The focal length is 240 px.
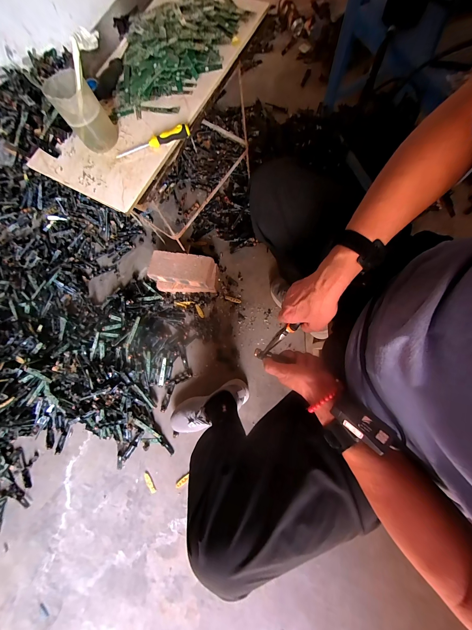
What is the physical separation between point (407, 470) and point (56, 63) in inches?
68.86

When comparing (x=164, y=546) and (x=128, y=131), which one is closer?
(x=128, y=131)

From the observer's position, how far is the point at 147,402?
30.49 inches

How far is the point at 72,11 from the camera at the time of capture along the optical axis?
0.90m

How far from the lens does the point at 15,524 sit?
0.71m

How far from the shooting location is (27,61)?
1.01m

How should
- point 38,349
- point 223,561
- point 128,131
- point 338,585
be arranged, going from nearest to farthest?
point 223,561 < point 128,131 < point 338,585 < point 38,349

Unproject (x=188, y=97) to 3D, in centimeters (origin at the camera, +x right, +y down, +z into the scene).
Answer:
(-10.2, -46.4, 50.4)

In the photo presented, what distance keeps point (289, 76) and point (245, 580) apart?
4.823 feet

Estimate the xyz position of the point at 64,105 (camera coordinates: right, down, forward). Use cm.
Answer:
(-29.4, -35.8, 40.5)

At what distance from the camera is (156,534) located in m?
0.69

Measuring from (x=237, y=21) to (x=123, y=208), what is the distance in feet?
1.58

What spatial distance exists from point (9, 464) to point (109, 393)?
1.339 ft

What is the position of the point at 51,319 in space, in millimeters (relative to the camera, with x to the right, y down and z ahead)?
(-679, 15, 871)

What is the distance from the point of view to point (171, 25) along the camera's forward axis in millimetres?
478

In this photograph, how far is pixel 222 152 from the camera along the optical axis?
931 millimetres

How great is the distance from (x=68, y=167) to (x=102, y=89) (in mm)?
189

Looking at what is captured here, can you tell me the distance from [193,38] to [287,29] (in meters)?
0.79

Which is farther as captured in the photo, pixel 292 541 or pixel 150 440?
pixel 150 440

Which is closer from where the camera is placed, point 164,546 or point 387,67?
point 387,67

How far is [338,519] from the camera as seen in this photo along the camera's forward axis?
0.31 m

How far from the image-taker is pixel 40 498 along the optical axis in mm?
737

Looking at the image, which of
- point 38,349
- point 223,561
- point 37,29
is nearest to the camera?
point 223,561
